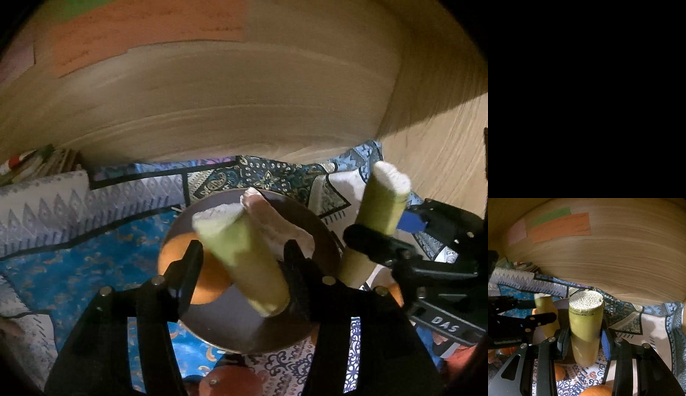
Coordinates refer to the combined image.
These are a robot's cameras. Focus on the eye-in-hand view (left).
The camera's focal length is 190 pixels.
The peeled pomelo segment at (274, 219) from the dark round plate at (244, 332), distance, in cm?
roughly 12.6 centimeters
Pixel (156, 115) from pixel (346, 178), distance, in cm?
roughly 33.2 centimeters
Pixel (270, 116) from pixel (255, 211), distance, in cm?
roughly 12.5 centimeters
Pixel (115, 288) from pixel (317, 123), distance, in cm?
roughly 34.9 centimeters
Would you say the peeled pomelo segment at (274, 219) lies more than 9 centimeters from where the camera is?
yes
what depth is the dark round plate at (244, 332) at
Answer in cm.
roughly 13.7 centimeters
